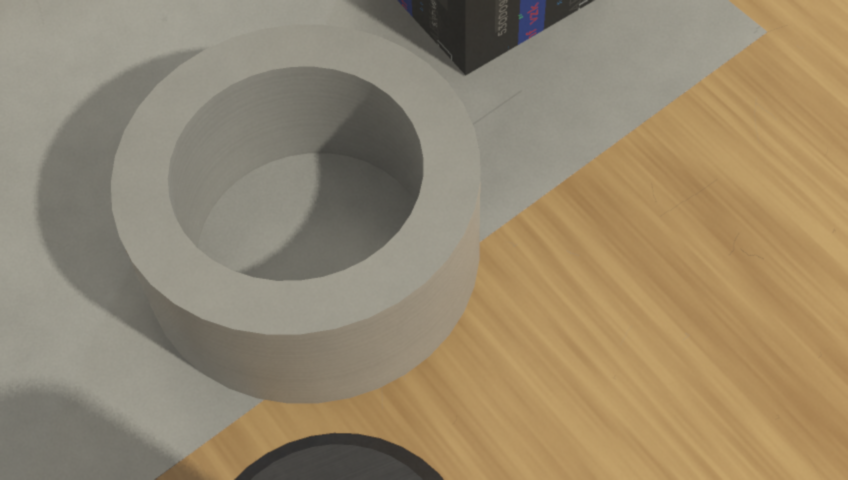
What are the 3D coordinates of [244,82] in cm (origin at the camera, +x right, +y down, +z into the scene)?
(-5.6, -4.9, 40.6)

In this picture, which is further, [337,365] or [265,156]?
[265,156]

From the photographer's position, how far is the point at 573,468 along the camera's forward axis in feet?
1.275

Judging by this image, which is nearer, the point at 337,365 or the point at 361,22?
the point at 337,365

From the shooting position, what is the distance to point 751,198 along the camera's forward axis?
43.4cm

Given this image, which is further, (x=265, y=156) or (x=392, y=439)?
(x=265, y=156)

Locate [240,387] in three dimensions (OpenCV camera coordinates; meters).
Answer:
(-0.056, 0.045, 0.399)

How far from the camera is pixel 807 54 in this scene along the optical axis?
0.464 meters

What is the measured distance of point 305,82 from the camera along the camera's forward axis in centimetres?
41.3

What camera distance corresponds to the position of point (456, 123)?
1.291 feet

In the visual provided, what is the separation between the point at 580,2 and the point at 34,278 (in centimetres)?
21.3

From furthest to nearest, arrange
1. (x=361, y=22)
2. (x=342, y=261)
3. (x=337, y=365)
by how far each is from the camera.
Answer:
1. (x=361, y=22)
2. (x=342, y=261)
3. (x=337, y=365)

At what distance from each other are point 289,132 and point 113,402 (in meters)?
0.105

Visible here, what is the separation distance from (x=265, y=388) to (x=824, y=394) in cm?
17.0

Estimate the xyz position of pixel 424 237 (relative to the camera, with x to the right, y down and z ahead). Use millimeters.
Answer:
(0, -1, 374)

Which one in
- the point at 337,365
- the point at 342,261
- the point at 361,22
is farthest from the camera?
the point at 361,22

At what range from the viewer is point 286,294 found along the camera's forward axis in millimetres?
366

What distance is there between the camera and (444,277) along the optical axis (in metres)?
0.376

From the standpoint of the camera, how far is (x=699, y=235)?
1.403 feet

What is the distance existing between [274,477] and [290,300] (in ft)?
0.392

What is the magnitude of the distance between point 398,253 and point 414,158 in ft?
0.163

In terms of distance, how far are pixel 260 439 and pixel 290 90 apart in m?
0.110

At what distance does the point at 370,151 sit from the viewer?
438mm
